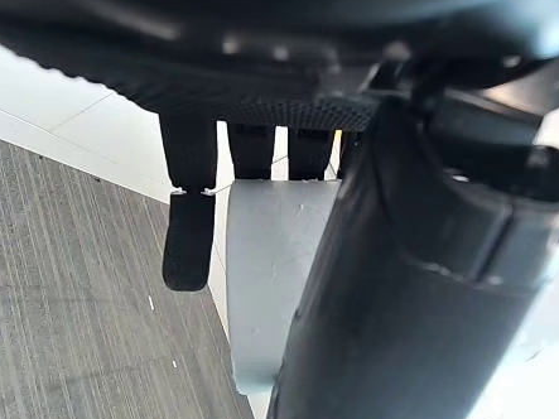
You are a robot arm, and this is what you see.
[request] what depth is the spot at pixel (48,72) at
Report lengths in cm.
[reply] 101.4 centimetres
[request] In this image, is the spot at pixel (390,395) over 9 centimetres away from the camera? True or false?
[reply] False
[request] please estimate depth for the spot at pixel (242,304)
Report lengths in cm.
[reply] 12.4 centimetres
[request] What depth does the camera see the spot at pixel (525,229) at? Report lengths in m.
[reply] 0.048 metres
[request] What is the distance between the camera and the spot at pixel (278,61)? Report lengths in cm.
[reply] 5.2 centimetres
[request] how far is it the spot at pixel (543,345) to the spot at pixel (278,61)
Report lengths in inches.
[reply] 4.9 inches
